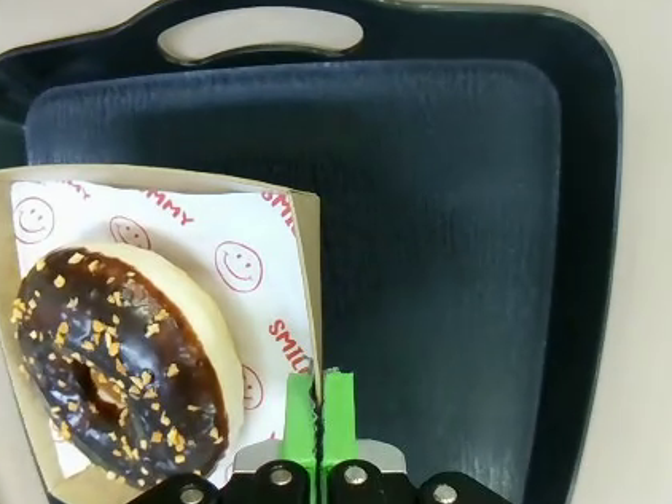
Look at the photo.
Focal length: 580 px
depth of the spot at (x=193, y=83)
About 23.8 cm.
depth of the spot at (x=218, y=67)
About 23.6 cm.
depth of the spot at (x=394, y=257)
About 25.1 cm.
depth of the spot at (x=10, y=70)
About 22.6 cm.
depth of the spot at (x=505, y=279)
About 24.9 cm.
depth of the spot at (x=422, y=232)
About 24.7 cm.
